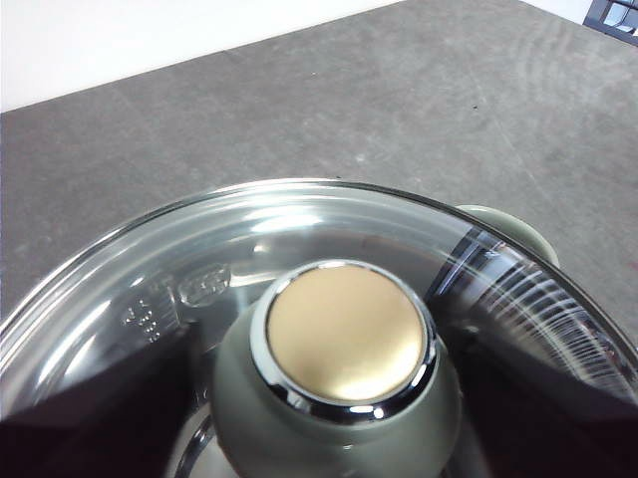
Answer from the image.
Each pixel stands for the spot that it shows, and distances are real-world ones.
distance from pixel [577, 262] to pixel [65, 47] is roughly 0.55 meters
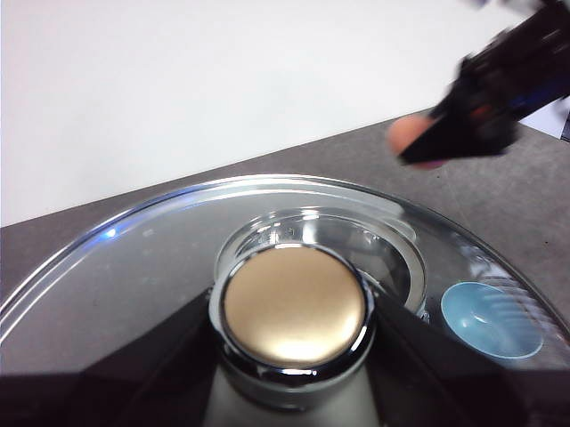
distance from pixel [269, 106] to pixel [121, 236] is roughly 0.73 meters
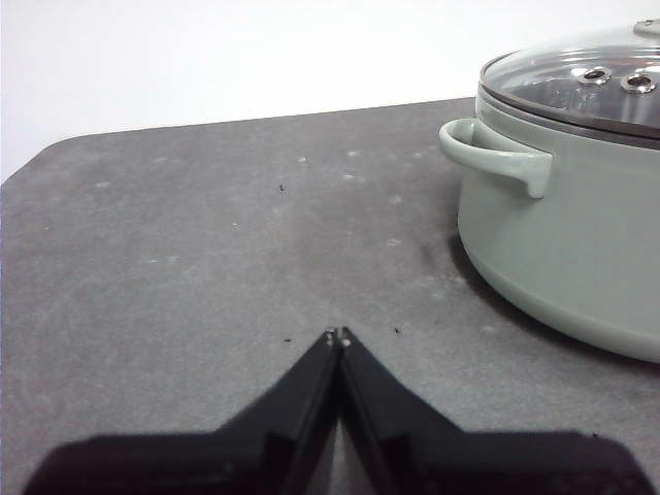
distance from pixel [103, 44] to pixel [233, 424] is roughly 0.74 meters
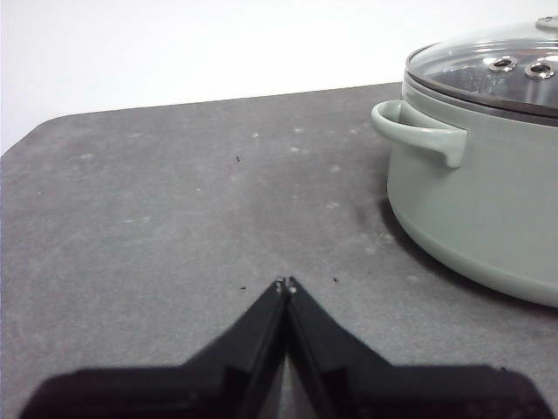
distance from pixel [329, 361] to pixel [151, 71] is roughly 0.73 meters
